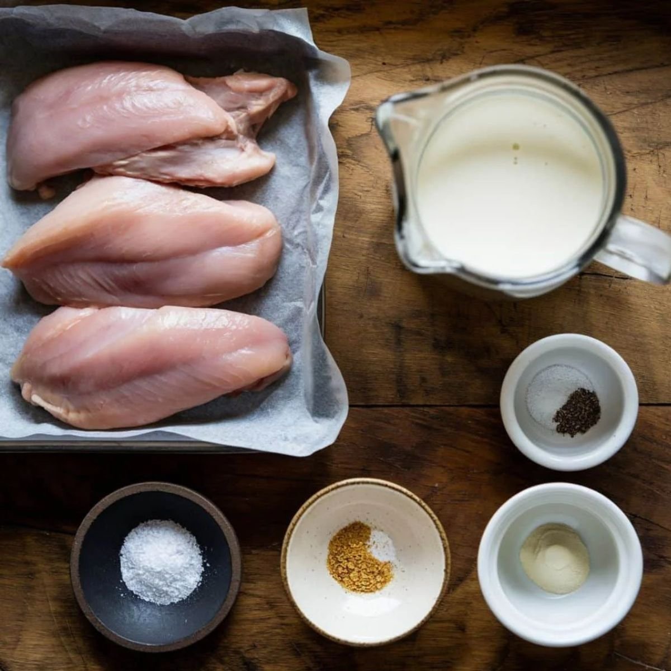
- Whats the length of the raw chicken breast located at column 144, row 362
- 172 millimeters.
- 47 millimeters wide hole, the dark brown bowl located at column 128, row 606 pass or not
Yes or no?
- No.
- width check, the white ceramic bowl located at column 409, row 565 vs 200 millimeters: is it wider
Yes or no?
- No.
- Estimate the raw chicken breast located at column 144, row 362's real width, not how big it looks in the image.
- 70 millimeters.
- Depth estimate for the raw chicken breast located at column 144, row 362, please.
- 836 millimeters.
